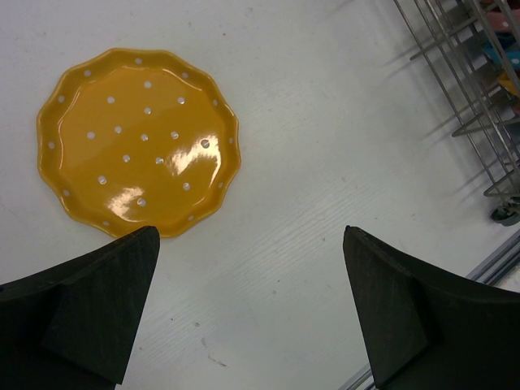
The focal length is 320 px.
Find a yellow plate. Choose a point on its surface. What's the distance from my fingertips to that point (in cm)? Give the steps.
Where the fingertips would meet: at (249, 234), depth ≈ 14.9 cm
Yellow plate: at (138, 129), depth ≈ 32.6 cm
Forward = object depth - fingertip depth = 32.6 - 14.9 = 17.7 cm
Right of the fingertips ≈ -12.1 cm
Down from the fingertips ≈ -8.8 cm
Total distance = sqrt(forward^2 + right^2 + down^2) = sqrt(17.7^2 + (-12.1)^2 + (-8.8)^2) = 23.2 cm
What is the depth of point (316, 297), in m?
0.376
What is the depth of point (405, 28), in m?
0.417
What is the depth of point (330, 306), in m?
0.380
